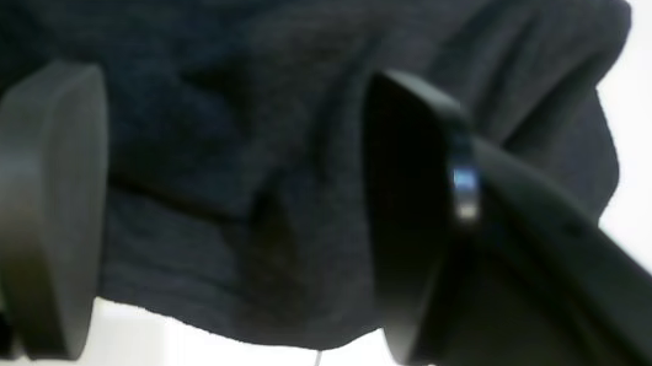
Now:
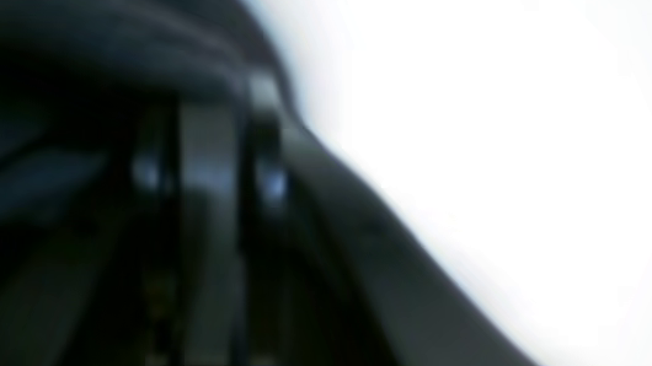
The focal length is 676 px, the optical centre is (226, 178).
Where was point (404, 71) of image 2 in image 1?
out of view
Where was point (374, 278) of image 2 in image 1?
on the gripper
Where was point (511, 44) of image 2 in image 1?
out of view
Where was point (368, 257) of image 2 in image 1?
on the gripper
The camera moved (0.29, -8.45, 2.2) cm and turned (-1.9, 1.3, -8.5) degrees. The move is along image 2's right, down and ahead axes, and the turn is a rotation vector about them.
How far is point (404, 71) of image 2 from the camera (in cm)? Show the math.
In image 1: out of view, so can't triangulate
Estimated depth ≈ 19.3 cm
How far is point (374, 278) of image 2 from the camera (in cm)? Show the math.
In image 1: it moves with the camera, so can't triangulate
Estimated depth ≈ 7.4 cm
